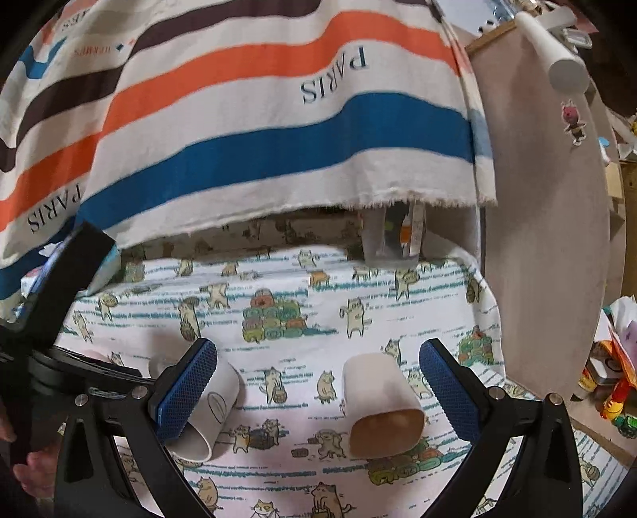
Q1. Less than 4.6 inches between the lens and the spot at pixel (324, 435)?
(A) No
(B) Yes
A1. (A) No

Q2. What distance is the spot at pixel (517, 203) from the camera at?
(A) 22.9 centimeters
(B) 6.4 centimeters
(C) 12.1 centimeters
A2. (A) 22.9 centimeters

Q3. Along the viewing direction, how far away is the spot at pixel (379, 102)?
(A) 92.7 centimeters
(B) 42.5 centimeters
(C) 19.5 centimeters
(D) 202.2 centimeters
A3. (C) 19.5 centimeters

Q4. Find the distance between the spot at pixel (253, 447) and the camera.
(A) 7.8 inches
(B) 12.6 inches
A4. (A) 7.8 inches

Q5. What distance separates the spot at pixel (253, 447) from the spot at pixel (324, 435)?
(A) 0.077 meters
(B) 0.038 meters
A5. (A) 0.077 meters

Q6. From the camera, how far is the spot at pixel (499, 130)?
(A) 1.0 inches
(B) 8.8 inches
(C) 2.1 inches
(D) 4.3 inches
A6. (B) 8.8 inches

